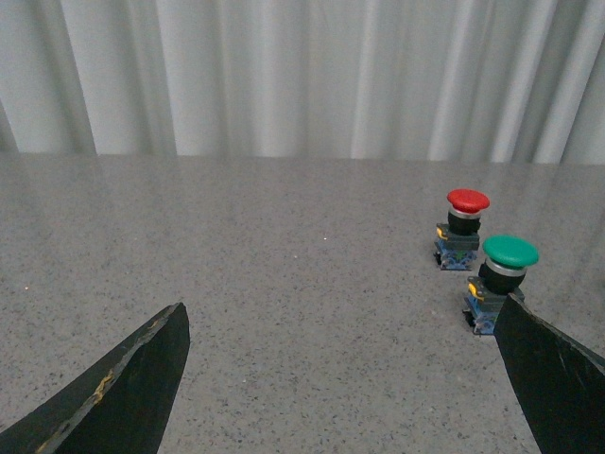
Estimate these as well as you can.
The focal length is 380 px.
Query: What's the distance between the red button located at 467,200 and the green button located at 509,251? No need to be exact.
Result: 8cm.
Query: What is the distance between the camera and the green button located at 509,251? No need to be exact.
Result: 28cm.
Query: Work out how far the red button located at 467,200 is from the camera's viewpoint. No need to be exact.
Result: 35cm.
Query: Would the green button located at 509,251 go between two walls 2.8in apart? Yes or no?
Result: Yes.
